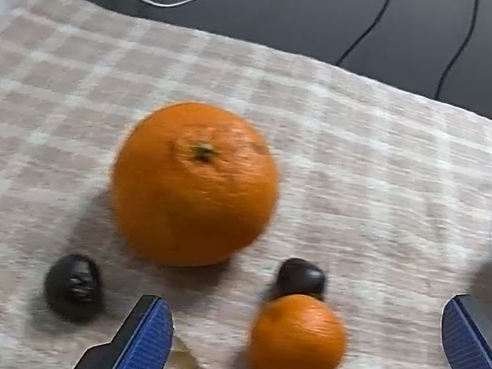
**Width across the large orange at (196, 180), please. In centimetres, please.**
roughly 6.9 cm

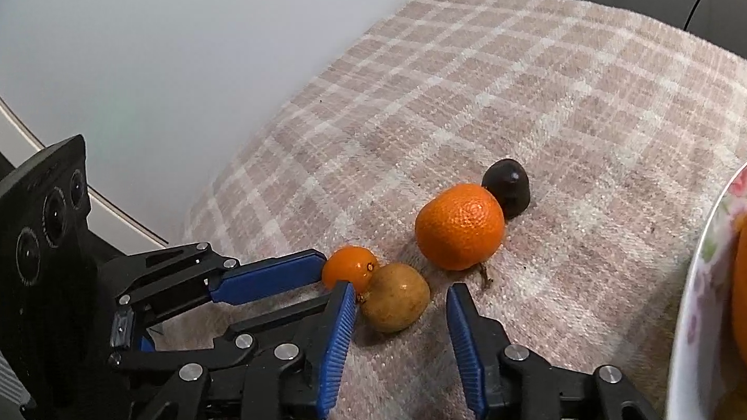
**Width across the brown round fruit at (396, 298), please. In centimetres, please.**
roughly 2.4 cm

